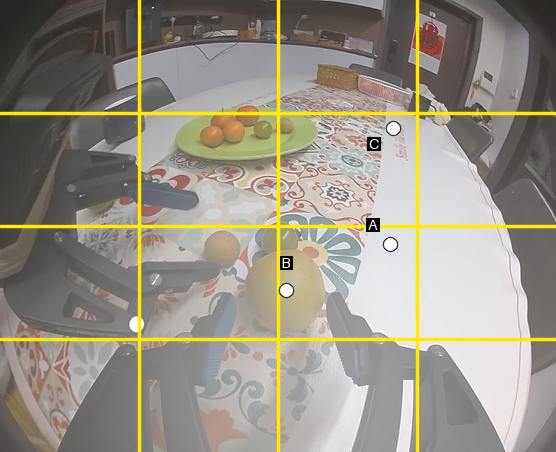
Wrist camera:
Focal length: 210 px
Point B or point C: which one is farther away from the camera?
Point C
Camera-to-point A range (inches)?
About 7.5 in
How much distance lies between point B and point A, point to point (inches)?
About 5.3 in
